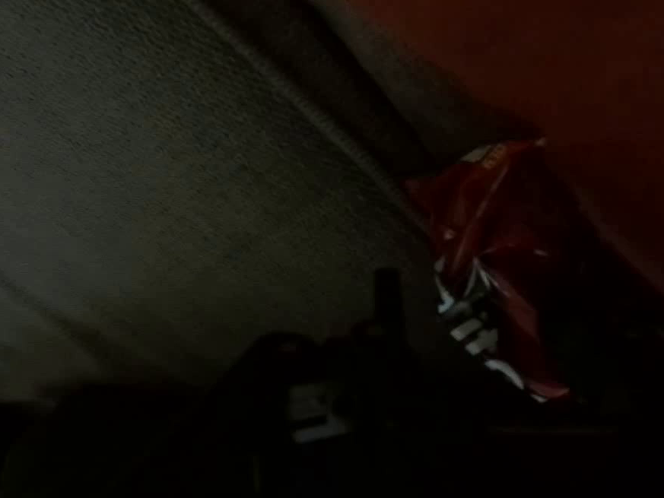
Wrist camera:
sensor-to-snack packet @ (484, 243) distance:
0.175 m.
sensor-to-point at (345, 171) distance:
0.239 m.
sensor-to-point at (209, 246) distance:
0.285 m.
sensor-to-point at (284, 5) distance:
0.218 m.
